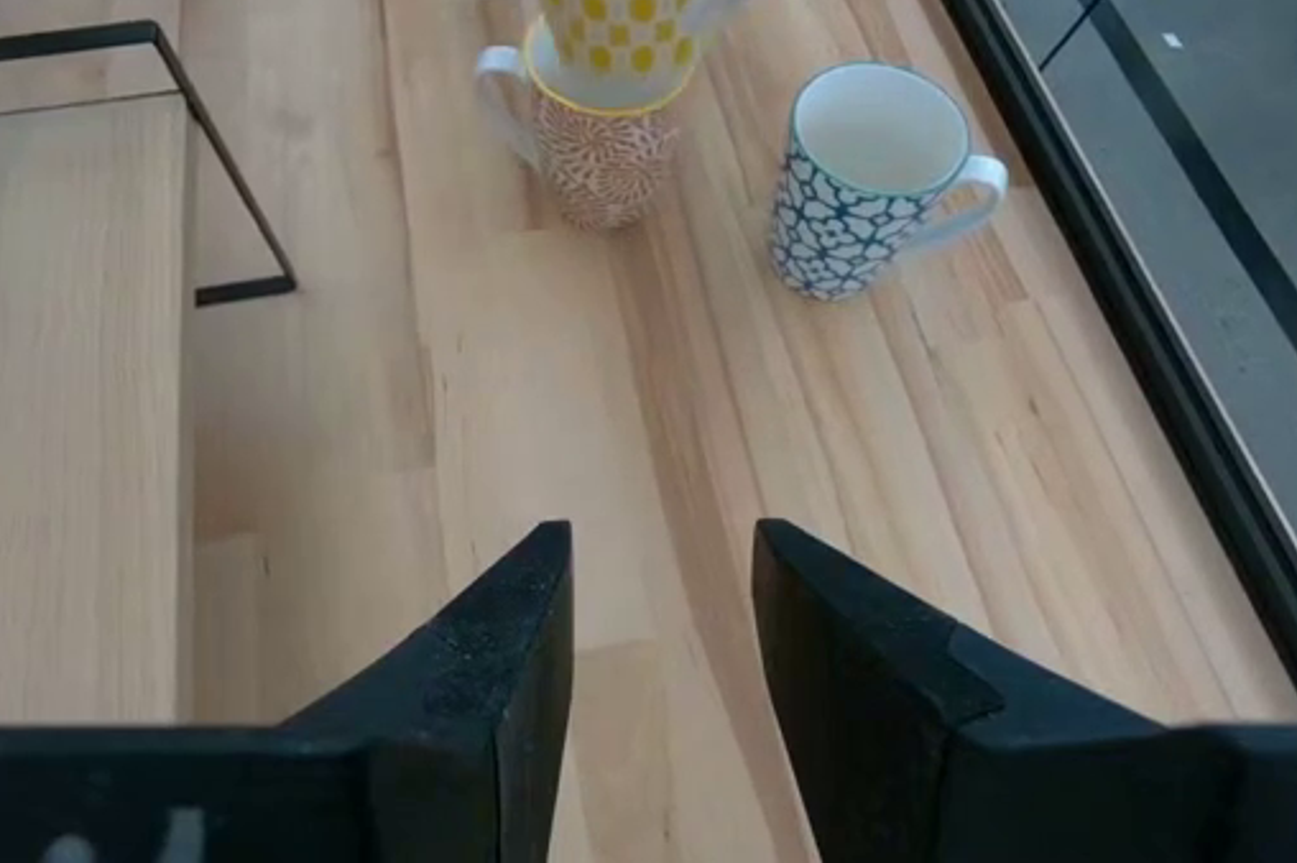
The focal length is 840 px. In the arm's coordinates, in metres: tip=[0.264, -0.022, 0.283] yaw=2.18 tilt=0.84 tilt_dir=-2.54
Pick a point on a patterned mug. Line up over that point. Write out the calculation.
Patterned mug: pixel (882, 159)
Going straight down, the gripper lands at: (612, 759)
Gap right in the image ~ 0.133 m
Gap up in the image ~ 0.272 m
Image right, in the arm's axes = (cos(yaw), sin(yaw)) = (cos(2.18), sin(2.18)) = (-0.572, 0.820)
Image up, in the arm's axes = (-sin(yaw), cos(yaw)) = (-0.820, -0.572)
Move = gap right * image right + gap up * image up = 0.133 * (-0.572, 0.820) + 0.272 * (-0.820, -0.572) = (-0.299, -0.047) m
New position = tip + move = (0.264, -0.022) + (-0.299, -0.047) = (-0.035, -0.069) m
Distance to move = sqrt((-0.299)**2 + (-0.047)**2) = 0.303 m
Lined up to begin with (within 0.02 m)? 0.303 >= 0.02, so no
